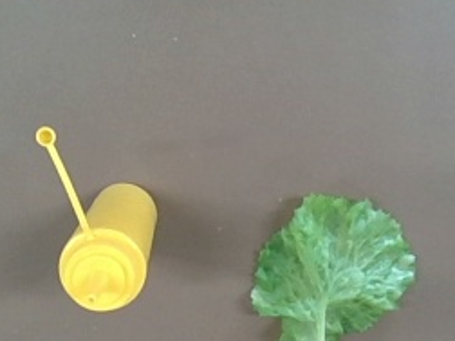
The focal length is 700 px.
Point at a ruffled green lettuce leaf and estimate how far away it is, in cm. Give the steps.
Location: (329, 282)
Endpoints: (256, 262), (370, 328)
Span in the image = √((370 − 256)² + (328 − 262)²) = 132 px
True span ≈ 10.2 cm
Depth = focal length × true span / span in the image = 700 × 10.2 / 132 = 54.1 cm
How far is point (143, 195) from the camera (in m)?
0.493
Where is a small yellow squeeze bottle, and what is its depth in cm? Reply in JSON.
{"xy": [107, 246], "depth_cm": 36.9}
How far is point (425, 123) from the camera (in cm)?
50.6
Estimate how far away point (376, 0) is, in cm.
47.9
